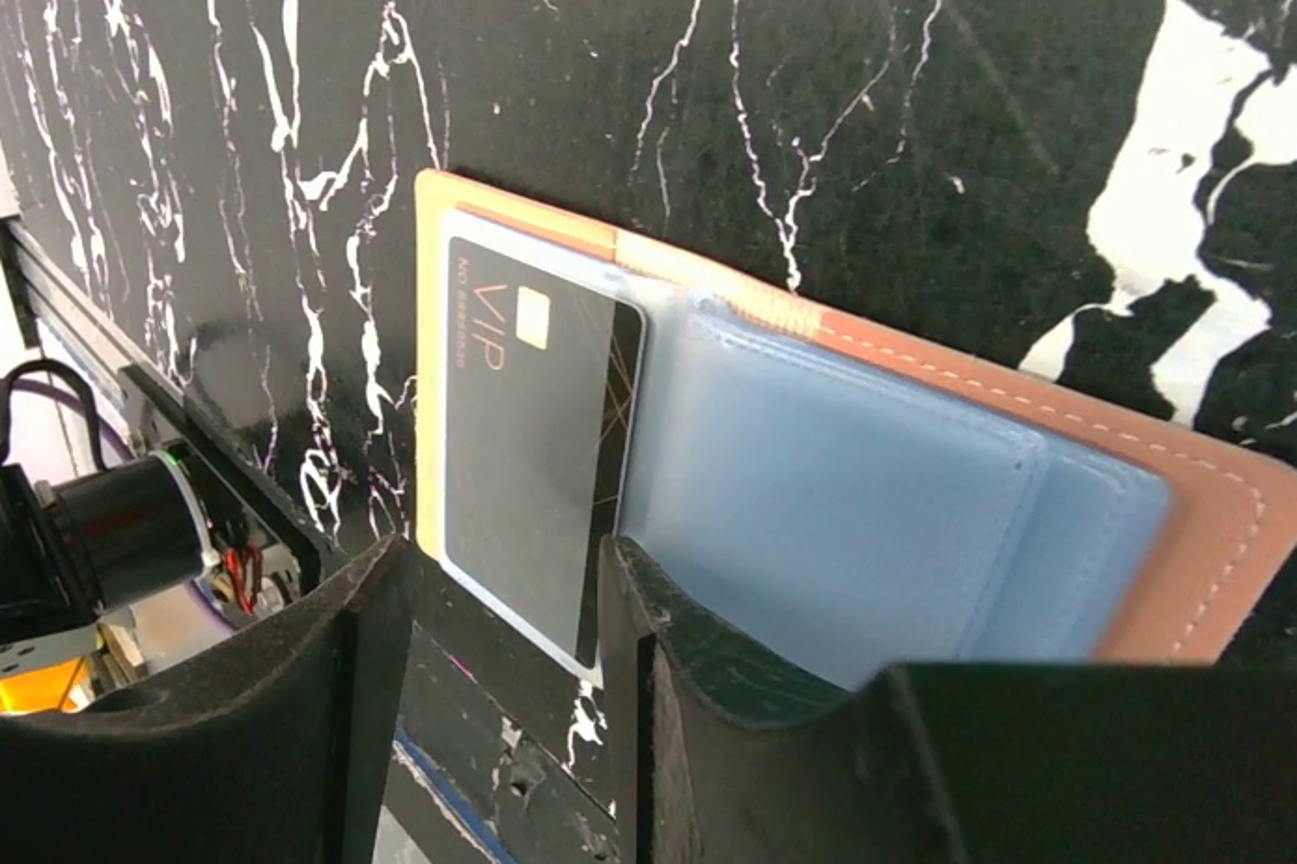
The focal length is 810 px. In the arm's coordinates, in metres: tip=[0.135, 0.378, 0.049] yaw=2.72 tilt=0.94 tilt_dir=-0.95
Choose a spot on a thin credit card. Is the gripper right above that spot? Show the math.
Thin credit card: at (543, 334)
Spot straight below the gripper: (591, 509)
Gap right in the picture ≈ -0.015 m
Gap up in the picture ≈ 0.034 m
Picture right, in the arm's axes = (cos(yaw), sin(yaw)) = (cos(2.72), sin(2.72)) = (-0.912, 0.409)
Picture up, in the arm's axes = (-sin(yaw), cos(yaw)) = (-0.409, -0.912)
Move = gap right × picture right + gap up × picture up = -0.015 × (-0.912, 0.409) + 0.034 × (-0.409, -0.912) = (0.000, -0.037) m
Target = tip + move = (0.135, 0.378) + (0.000, -0.037) = (0.135, 0.341) m
Length of the move = √(0.000² + (-0.037)²) = 0.037 m
Lined up (within 0.02 m)? 0.037 ≥ 0.02, so no
